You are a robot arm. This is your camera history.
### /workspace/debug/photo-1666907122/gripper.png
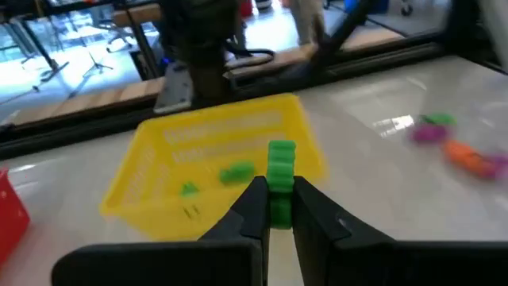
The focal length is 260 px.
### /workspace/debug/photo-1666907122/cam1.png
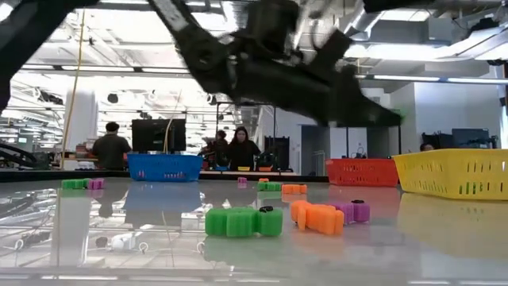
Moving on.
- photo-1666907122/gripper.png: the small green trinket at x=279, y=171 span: 3.4 centimetres.
